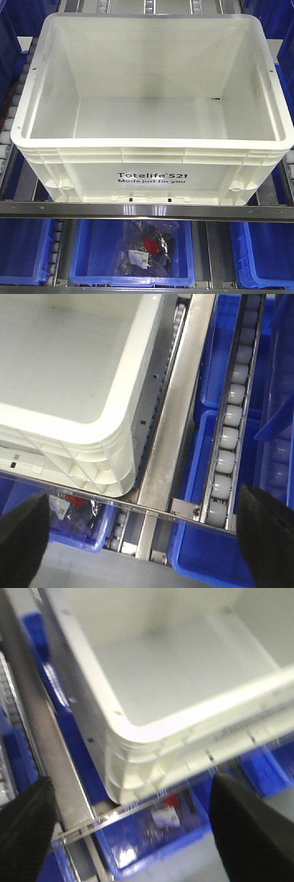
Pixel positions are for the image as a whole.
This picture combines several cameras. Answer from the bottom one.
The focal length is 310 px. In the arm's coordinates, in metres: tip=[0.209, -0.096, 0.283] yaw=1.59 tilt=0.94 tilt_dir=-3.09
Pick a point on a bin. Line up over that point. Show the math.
Bin: pixel (190, 677)
Where the gripper would land: (136, 876)
Gap right in the picture ≈ 0.093 m
Gap up in the picture ≈ 0.299 m
Picture right, in the arm's axes = (cos(yaw), sin(yaw)) = (cos(1.59), sin(1.59)) = (-0.019, 1.000)
Picture up, in the arm's axes = (-sin(yaw), cos(yaw)) = (-1.000, -0.019)
Move = gap right · picture right + gap up · picture up = 0.093 · (-0.019, 1.000) + 0.299 · (-1.000, -0.019) = (-0.301, 0.087) m
New position = tip + move = (0.209, -0.096) + (-0.301, 0.087) = (-0.092, -0.009) m
Distance to move = √((-0.301)² + 0.087²) = 0.313 m
Lined up already (within 0.02 m)? 0.313 ≥ 0.02, so no
